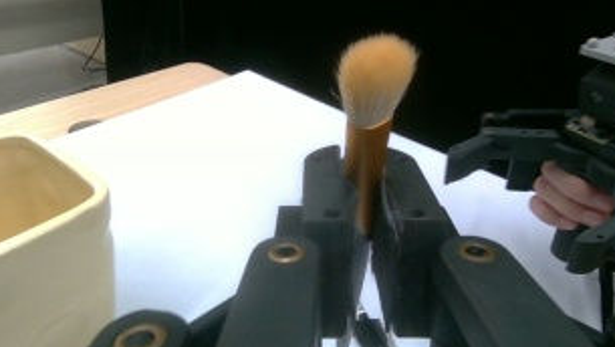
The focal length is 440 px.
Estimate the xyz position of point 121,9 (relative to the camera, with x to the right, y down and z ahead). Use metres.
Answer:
(-0.556, -0.494, 1.290)

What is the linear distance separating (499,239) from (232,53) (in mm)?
1157

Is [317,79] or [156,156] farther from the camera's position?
[317,79]

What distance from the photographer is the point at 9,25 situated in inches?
54.30

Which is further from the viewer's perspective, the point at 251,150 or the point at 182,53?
the point at 182,53

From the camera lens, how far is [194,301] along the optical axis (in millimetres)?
301

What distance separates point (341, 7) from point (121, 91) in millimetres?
754

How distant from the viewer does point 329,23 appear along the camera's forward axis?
1183 millimetres

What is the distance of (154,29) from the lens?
140.8 cm

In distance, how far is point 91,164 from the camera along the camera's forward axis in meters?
0.395

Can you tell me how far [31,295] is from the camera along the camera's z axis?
7.42 inches

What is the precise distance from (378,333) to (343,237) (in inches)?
10.07

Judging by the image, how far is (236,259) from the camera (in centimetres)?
34.1

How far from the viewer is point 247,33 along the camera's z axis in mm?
1340

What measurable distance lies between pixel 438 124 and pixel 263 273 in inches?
45.24

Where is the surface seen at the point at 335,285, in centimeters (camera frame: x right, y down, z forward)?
(0.5, 1.9, 7.7)

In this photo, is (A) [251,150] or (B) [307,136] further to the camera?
(B) [307,136]

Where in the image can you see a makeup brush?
(376, 79)
